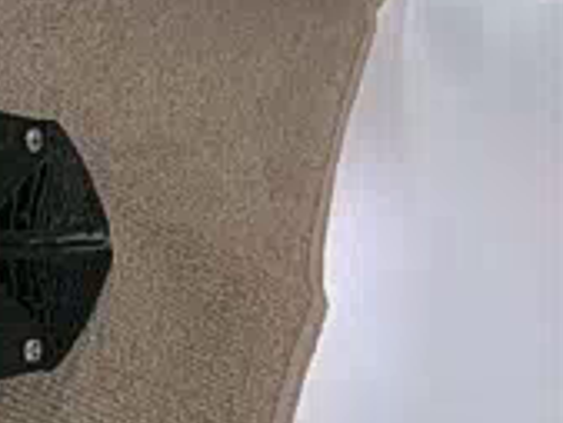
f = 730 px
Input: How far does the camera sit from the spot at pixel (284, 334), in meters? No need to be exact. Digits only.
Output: 0.26
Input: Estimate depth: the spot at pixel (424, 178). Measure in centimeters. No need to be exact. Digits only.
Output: 38
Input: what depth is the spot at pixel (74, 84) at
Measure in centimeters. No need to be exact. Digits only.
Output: 23
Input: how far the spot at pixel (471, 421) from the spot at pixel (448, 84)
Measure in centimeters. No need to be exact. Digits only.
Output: 20
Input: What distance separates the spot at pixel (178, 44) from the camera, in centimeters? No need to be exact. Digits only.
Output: 27
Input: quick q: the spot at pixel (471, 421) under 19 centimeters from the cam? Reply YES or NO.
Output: NO
